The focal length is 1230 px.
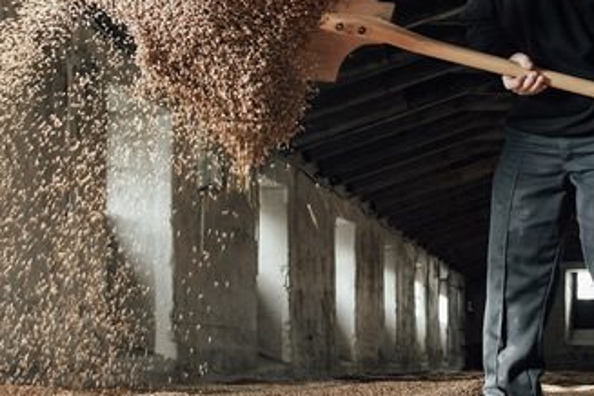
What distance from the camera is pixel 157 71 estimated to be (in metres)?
2.87

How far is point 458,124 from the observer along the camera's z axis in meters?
8.64

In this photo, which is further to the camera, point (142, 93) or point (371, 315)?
point (371, 315)

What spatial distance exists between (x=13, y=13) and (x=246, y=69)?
2083 millimetres

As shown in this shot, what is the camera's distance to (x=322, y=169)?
30.2ft

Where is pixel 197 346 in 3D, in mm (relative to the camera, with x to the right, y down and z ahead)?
(-489, 734, 6211)

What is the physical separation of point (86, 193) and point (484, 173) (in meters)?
5.89

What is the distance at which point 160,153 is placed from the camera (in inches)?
234

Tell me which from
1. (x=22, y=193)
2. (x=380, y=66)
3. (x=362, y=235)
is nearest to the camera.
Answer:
(x=22, y=193)

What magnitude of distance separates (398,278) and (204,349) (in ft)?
23.9

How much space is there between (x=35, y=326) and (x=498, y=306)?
2.12 meters

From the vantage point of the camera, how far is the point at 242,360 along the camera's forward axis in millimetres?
7183

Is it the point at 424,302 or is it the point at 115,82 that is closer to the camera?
the point at 115,82

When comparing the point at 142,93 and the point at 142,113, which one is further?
the point at 142,113

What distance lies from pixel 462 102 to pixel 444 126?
670mm

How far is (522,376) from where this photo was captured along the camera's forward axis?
8.94 ft

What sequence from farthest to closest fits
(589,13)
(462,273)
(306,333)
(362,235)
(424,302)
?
(462,273), (424,302), (362,235), (306,333), (589,13)

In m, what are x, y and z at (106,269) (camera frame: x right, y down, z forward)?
(-0.83, 0.31, 5.54)

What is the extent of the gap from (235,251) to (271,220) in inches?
53.6

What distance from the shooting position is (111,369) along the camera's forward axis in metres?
5.02

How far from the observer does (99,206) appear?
5.25 m

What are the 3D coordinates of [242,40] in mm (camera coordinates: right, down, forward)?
(-118, -345, 2747)

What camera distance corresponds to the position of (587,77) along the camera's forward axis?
2824mm
